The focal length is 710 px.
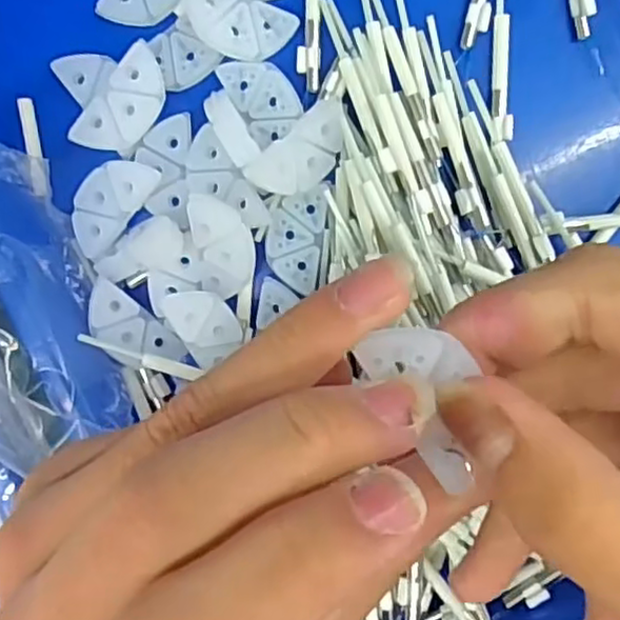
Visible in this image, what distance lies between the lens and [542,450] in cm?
12.4

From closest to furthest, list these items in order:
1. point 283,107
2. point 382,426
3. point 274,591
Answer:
point 274,591 < point 382,426 < point 283,107

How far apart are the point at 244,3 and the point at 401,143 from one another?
2.69 inches

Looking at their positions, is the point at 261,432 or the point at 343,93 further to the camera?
the point at 343,93

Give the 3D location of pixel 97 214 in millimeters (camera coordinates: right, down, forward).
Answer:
(-73, -33, 242)

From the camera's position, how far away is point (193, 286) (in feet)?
0.809

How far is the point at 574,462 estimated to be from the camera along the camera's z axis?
0.122m

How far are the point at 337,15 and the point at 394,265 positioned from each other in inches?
5.33

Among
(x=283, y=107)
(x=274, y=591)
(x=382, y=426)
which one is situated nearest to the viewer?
(x=274, y=591)

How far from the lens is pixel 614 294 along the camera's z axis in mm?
131

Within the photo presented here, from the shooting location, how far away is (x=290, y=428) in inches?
4.63

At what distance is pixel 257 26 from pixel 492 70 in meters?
0.082

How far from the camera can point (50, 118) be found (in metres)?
0.252

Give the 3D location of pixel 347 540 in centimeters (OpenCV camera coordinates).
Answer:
(0.6, 3.4, 10.5)

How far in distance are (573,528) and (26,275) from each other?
0.605ft

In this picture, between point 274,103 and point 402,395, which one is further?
point 274,103

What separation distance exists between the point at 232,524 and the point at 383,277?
0.182 feet

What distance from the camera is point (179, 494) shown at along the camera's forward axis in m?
0.112

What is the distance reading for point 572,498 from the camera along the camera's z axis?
0.393 feet

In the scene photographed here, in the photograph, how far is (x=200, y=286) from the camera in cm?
24.6

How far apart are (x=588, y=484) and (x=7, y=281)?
0.184m

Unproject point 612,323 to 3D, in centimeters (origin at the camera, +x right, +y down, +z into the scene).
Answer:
(5.6, 0.3, 13.2)

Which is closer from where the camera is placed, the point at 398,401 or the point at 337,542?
the point at 337,542
